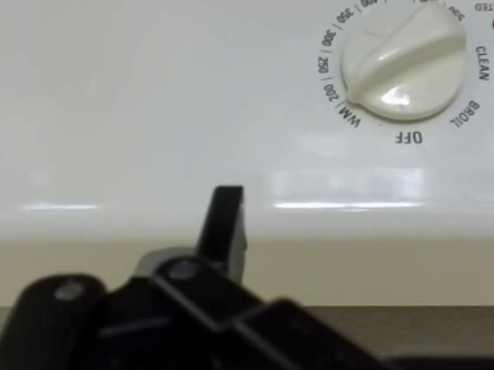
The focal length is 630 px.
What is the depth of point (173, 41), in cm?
27.5
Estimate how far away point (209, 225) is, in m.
0.134
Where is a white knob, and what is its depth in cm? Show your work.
Location: (405, 45)
Edge pixels: (342, 66), (464, 58)
Apparent size = √((464 − 342)² + (66 − 58)²) = 122 px
Physical size ≈ 5.0 cm
Depth = focal length × physical size ÷ apparent size = 630 × 5.0 ÷ 122 = 25.8 cm
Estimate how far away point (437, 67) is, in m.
0.254
